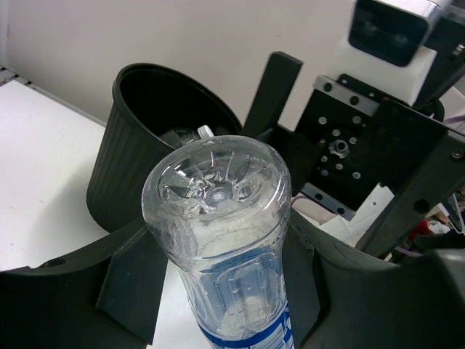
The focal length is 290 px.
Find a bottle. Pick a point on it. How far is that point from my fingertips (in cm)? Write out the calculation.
Where the fingertips would meet: at (222, 210), depth: about 14.9 cm
Bottle: at (216, 196), depth: about 10.9 cm
Forward = object depth - fingertip depth = 10.9 - 14.9 = -4.0 cm
Right of the fingertips: about 0.0 cm
Down from the fingertips: about -1.0 cm
Distance = sqrt(forward^2 + right^2 + down^2) = sqrt((-4.0)^2 + 0.0^2 + (-1.0)^2) = 4.1 cm
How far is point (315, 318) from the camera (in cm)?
7.8
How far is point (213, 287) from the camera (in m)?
0.115
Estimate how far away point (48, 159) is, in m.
0.577
